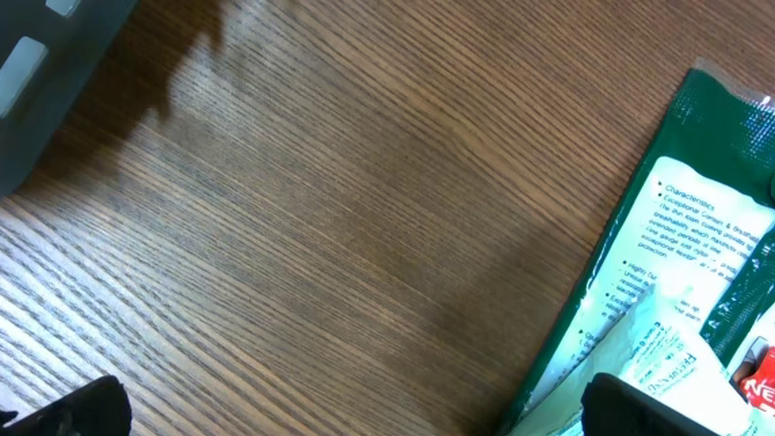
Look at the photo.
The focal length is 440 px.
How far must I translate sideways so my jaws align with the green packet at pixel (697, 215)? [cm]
13.7 cm to the right
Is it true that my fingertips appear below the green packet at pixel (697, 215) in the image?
yes
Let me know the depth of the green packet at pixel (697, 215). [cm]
17.6 cm
